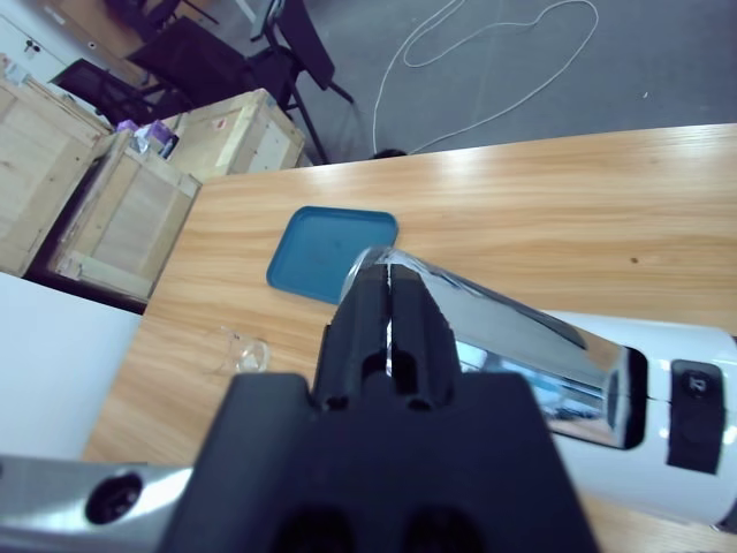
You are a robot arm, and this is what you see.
The surface at (176, 146) has a depth from the camera of 164.4 centimetres.
From the look of it, the surface at (213, 112) is 159.1 centimetres from the camera.
The real-world distance between the surface at (66, 228) and the surface at (253, 255) is approximately 65.9 centimetres.
The depth at the surface at (225, 354) is 61.7 centimetres.
The depth at the surface at (97, 137) is 94.2 centimetres.
The surface at (147, 279) has a depth from the camera of 103.0 centimetres.
The distance from the camera to the surface at (253, 255) is 68.3 centimetres.
